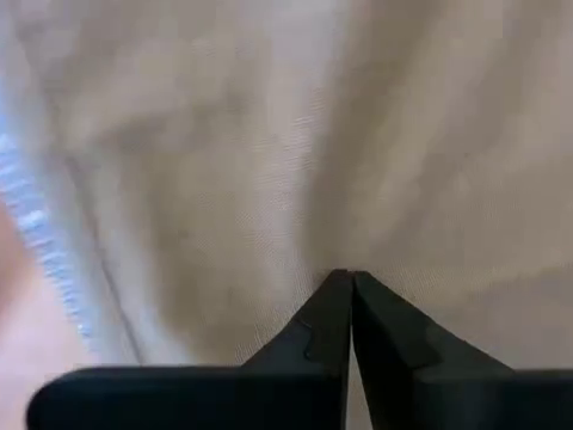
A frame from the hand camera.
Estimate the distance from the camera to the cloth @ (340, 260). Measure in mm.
about 109 mm
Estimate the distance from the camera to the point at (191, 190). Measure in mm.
about 107 mm
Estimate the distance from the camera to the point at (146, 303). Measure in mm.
about 112 mm
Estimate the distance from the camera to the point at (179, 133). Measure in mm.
about 104 mm
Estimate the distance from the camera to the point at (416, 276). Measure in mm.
about 109 mm
